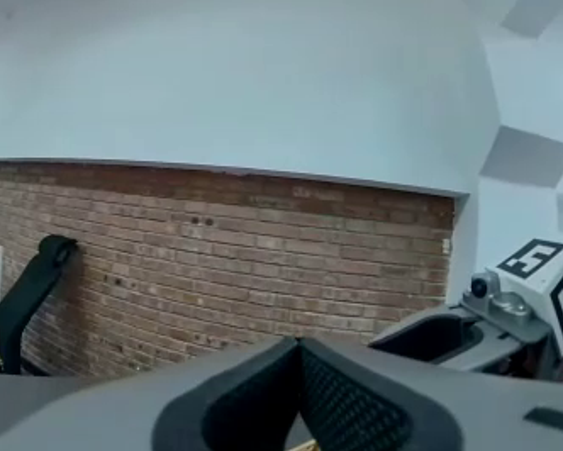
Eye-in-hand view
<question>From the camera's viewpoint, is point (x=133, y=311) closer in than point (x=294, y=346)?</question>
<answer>Nope</answer>
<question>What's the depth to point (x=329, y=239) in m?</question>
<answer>1.052</answer>
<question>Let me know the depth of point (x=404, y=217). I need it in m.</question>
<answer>1.010</answer>
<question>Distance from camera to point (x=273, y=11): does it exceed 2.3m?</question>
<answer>Nope</answer>
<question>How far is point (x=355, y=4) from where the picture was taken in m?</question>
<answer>0.961</answer>
